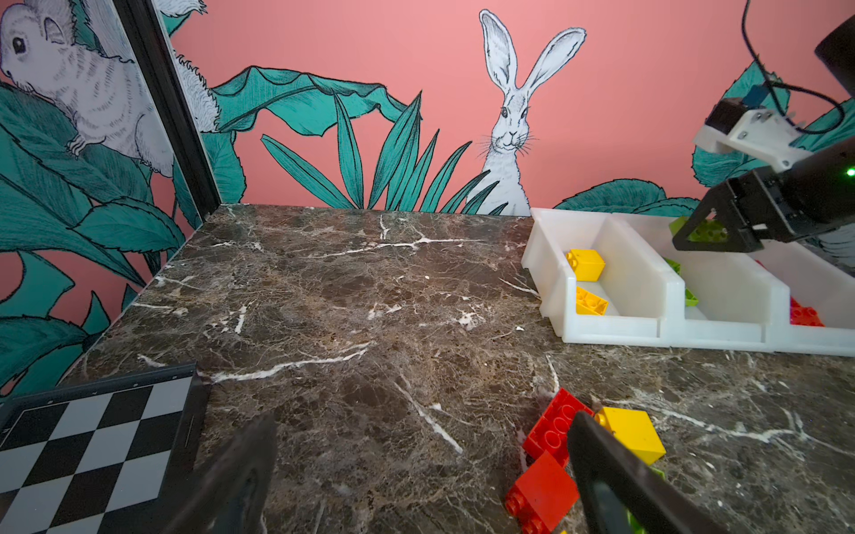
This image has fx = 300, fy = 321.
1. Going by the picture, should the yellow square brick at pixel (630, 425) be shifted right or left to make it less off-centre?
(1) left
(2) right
(1) left
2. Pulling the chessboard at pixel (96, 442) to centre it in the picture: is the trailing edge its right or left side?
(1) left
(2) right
(1) left
